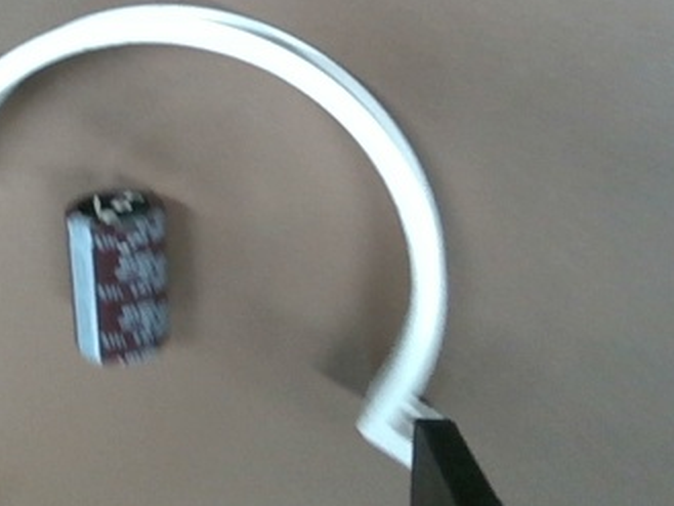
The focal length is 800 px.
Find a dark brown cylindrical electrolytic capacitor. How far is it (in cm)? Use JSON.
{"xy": [113, 228], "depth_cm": 23.5}
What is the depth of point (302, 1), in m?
0.22
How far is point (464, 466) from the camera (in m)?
0.13
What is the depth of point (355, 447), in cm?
26.6
